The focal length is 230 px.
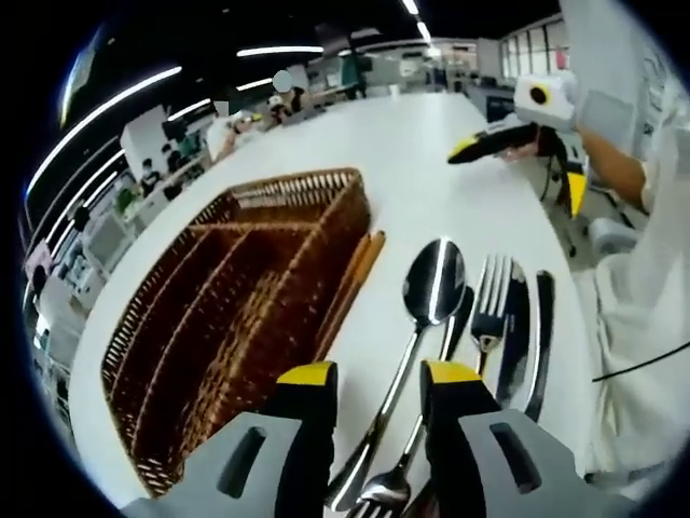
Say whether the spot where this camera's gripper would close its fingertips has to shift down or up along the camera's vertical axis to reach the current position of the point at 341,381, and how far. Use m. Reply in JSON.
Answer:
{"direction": "down", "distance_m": 0.023}

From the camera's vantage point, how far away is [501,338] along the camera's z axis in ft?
0.42

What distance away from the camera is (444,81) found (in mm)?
3509

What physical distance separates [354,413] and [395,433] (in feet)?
0.09

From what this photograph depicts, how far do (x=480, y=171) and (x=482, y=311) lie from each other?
23.5 centimetres

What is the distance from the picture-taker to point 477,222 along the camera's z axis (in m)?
0.21

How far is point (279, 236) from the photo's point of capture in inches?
7.52

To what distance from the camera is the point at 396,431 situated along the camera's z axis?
105 millimetres

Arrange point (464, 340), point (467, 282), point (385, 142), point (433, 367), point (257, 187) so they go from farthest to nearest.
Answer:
point (385, 142), point (257, 187), point (467, 282), point (464, 340), point (433, 367)

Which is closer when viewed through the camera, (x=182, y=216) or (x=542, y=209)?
(x=542, y=209)

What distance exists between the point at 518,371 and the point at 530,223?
6.30 inches

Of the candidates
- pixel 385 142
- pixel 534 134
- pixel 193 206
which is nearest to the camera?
pixel 534 134

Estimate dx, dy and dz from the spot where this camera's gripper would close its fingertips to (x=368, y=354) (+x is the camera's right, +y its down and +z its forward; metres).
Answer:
(0.004, 0.008, 0.018)

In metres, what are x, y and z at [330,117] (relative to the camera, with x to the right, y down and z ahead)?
(-0.165, -0.690, 0.887)

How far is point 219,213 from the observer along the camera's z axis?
304 millimetres

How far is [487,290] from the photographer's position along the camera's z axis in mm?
155

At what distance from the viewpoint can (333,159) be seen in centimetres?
40.9

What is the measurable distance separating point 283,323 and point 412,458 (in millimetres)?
110

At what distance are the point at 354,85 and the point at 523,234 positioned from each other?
5.516 feet

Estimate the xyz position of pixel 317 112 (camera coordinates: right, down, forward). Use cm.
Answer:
(-27.2, -85.8, 104.9)

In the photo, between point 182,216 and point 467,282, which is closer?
point 467,282

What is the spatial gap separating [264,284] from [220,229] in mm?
93

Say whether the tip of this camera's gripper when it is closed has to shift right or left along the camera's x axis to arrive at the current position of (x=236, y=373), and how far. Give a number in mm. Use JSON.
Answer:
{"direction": "left", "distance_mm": 64}

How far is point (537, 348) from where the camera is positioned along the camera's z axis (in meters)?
0.11

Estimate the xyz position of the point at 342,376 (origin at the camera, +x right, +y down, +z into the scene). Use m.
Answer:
(-0.015, 0.071, 0.135)

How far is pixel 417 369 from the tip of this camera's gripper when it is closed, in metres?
0.04

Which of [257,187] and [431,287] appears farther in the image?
[257,187]
